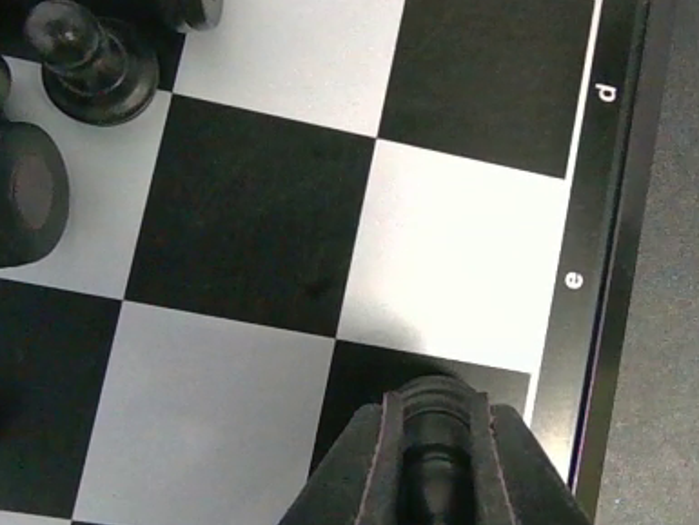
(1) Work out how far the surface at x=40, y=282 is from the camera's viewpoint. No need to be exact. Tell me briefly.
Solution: The distance from the camera to the surface at x=40, y=282 is 11 cm.
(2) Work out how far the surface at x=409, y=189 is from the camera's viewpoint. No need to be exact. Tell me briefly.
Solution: The distance from the camera to the surface at x=409, y=189 is 11 cm.
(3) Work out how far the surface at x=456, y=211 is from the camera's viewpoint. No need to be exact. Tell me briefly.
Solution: The distance from the camera to the surface at x=456, y=211 is 11 cm.
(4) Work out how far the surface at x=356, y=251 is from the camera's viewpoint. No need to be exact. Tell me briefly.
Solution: The distance from the camera to the surface at x=356, y=251 is 11 cm.
